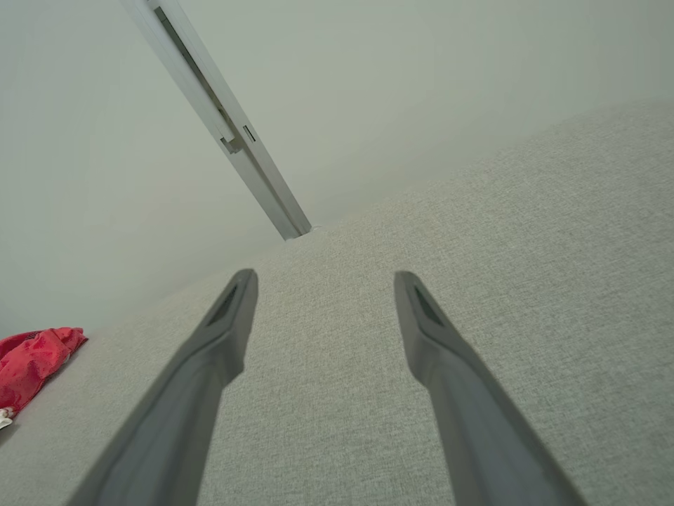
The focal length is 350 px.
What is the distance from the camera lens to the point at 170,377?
6.8 cm

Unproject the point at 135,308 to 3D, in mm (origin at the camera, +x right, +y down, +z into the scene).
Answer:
(-556, 153, 915)

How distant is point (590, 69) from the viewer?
0.65 m

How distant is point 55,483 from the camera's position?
30.0 centimetres

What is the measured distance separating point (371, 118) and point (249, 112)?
240 mm

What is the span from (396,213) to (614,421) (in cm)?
27.6

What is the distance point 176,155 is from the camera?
70.0cm

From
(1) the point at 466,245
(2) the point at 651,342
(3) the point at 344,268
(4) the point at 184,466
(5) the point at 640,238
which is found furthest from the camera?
(3) the point at 344,268

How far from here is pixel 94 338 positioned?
1.801 ft

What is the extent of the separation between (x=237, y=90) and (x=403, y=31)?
0.32 metres

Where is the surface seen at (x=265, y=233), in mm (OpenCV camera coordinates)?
(-167, -45, 806)

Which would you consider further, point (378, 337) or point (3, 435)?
point (3, 435)

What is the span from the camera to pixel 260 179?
0.74 meters

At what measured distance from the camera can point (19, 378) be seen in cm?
45.6

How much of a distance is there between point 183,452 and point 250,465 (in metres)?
0.20

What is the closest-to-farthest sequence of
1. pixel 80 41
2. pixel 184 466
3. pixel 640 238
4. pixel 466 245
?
pixel 184 466 → pixel 640 238 → pixel 466 245 → pixel 80 41

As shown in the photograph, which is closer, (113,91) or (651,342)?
(651,342)

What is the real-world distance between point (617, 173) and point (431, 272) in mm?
174

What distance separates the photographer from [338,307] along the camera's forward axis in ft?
1.01

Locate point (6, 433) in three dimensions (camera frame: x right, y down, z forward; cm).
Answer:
(-45.0, 24.7, 42.5)

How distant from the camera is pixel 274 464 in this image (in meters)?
0.22

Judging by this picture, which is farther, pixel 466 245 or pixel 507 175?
pixel 507 175

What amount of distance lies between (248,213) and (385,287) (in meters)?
0.55
